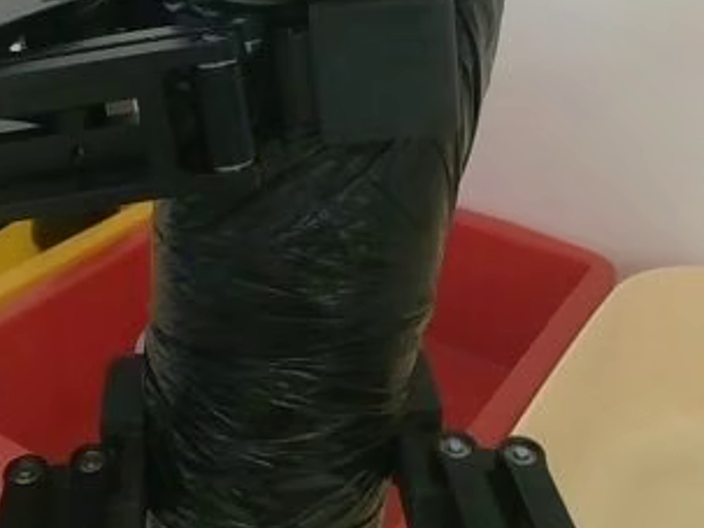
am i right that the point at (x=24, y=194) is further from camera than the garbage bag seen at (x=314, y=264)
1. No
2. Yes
1
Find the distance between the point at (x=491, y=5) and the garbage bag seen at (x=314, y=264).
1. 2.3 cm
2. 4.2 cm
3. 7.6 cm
2
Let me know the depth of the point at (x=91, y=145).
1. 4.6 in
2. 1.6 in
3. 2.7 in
1
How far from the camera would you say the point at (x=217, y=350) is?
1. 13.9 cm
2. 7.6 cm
1
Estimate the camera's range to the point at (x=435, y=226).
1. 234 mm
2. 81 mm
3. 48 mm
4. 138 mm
4
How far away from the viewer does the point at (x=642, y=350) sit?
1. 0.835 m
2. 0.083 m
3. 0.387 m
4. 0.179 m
3
